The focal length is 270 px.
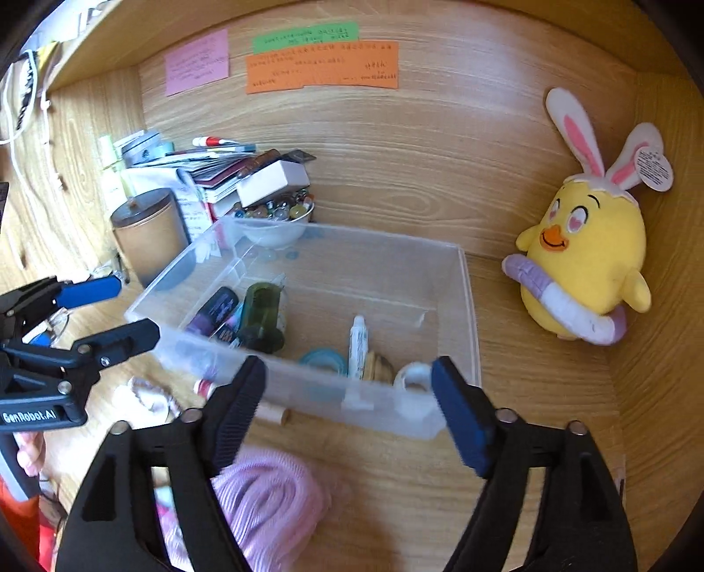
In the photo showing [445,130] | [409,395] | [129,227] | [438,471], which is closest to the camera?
[409,395]

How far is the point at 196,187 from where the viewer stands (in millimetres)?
277

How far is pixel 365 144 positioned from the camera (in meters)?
0.302

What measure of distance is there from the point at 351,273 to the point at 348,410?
0.153 meters

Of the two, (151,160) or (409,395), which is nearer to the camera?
(409,395)

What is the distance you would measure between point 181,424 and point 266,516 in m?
0.101

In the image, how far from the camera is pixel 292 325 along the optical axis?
25.9 centimetres

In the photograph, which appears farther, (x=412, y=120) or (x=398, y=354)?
(x=412, y=120)

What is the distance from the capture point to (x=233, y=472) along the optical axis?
0.132 meters

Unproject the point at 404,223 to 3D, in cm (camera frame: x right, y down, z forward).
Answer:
(7.7, -9.4, 35.6)

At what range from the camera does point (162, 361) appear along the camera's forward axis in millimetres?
207

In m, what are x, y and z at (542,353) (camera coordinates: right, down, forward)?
(0.203, 0.063, 0.224)

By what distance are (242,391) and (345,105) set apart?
32.6cm

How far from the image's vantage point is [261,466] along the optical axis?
14.0 centimetres

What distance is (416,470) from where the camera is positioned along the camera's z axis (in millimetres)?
158

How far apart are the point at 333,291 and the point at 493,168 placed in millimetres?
243

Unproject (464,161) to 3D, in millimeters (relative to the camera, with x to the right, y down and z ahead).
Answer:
(141, -158, 278)

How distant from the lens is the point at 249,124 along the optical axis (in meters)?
0.319

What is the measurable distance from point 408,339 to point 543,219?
0.674ft

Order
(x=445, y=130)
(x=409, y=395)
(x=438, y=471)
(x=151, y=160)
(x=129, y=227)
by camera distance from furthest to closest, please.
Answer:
(x=151, y=160) > (x=445, y=130) > (x=129, y=227) > (x=438, y=471) > (x=409, y=395)

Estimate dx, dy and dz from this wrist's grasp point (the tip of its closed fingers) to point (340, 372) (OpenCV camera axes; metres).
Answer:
(-0.006, 0.024, 0.072)

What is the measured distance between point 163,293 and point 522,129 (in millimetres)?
411

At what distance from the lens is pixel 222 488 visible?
12.1cm

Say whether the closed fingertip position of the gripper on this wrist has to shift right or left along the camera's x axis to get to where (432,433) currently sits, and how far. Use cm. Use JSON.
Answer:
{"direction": "right", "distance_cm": 6.0}

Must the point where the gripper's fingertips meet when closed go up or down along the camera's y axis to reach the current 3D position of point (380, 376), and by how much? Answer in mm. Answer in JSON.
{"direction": "down", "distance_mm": 28}

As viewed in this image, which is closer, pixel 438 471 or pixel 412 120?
pixel 438 471

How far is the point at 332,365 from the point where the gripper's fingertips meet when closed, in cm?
8.3
